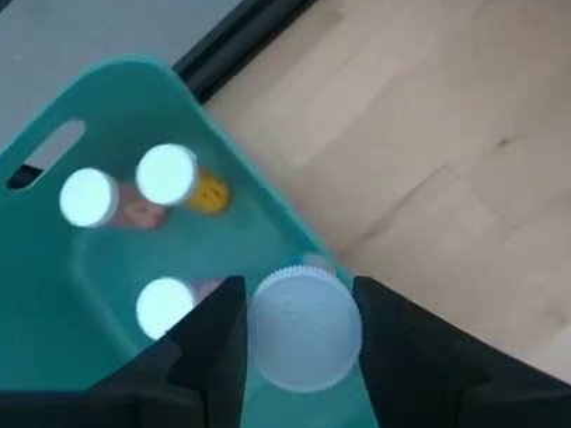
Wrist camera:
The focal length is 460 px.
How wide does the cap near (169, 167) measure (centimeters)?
2.6 centimeters
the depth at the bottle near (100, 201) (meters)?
It's about 0.197 meters away.
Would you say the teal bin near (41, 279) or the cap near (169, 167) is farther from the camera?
the teal bin
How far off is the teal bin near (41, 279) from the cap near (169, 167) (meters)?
~0.111 meters
